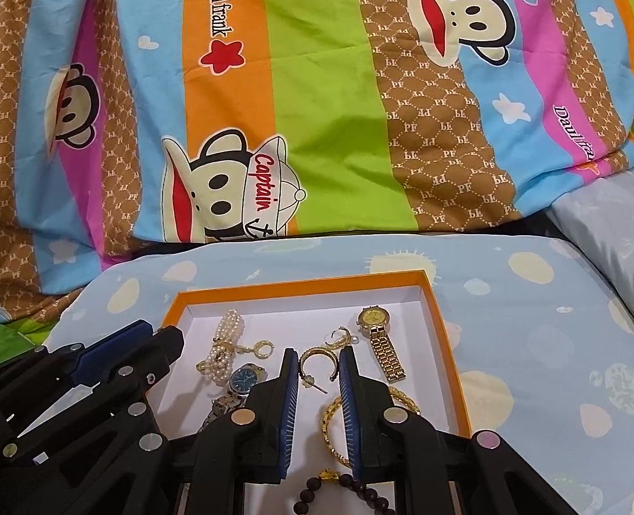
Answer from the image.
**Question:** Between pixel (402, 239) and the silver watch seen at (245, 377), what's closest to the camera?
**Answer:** The silver watch seen at (245, 377).

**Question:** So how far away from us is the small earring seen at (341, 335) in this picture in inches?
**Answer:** About 8.5 inches.

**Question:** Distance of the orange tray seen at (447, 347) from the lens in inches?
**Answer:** About 6.4 inches.

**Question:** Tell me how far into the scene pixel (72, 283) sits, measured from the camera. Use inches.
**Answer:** About 17.2 inches.

